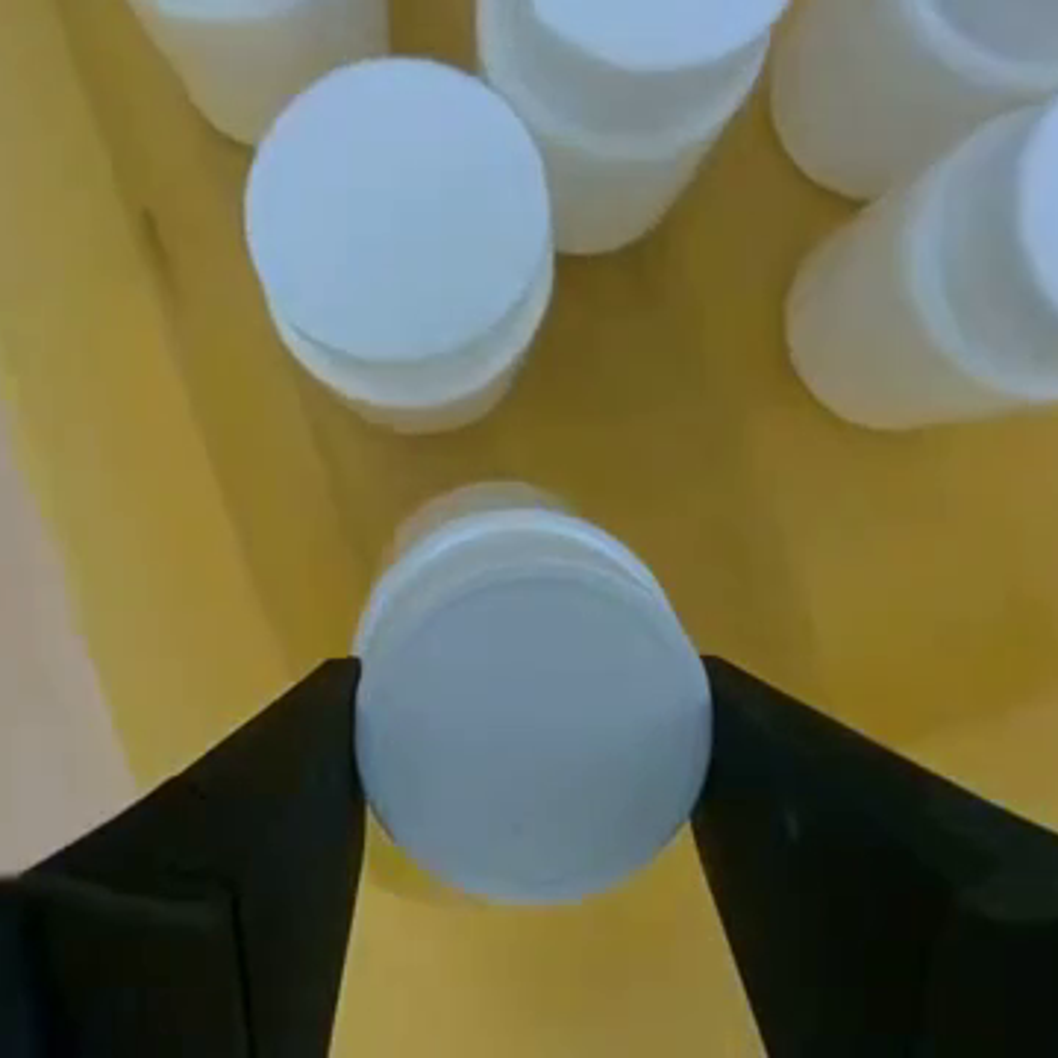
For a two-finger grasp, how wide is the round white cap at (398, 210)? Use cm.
3.5 centimetres.
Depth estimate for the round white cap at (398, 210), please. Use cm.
11.0 centimetres.
